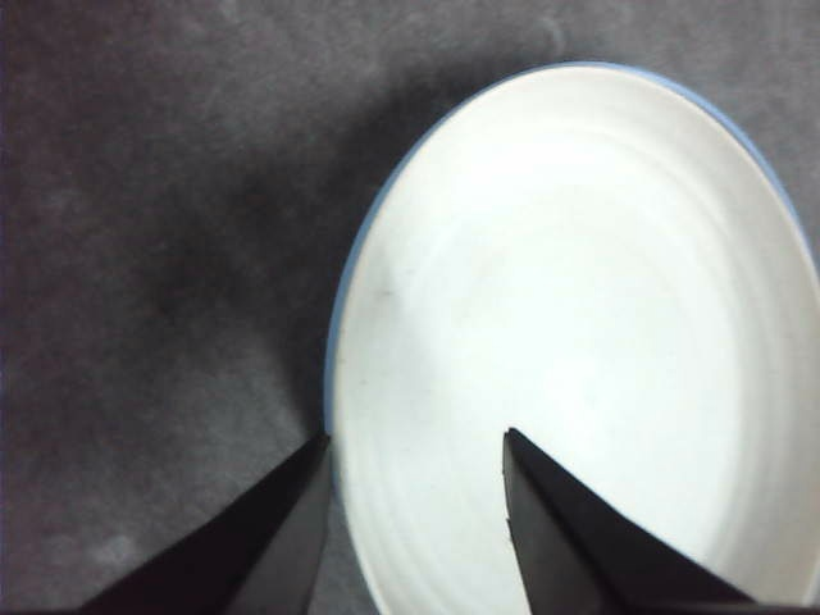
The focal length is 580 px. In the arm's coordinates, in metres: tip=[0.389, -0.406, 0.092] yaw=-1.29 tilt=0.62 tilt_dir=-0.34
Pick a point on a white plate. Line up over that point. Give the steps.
White plate: at (577, 332)
Going straight down, the gripper lands at: (367, 433)
Offset right in the image ≈ 0.080 m
Offset up in the image ≈ 0.031 m
Image right, in the arm's axes = (cos(yaw), sin(yaw)) = (cos(-1.29), sin(-1.29)) = (0.277, -0.961)
Image up, in the arm's axes = (-sin(yaw), cos(yaw)) = (0.961, 0.277)
Move = offset right × image right + offset up × image up = 0.080 × (0.277, -0.961) + 0.031 × (0.961, 0.277) = (0.052, -0.068) m
Goal = tip + move = (0.389, -0.406) + (0.052, -0.068) = (0.441, -0.474) m
Distance to move = √(0.052² + (-0.068)²) = 0.086 m
Lined up to begin with (within 0.02 m)? 0.086 ≥ 0.02, so no
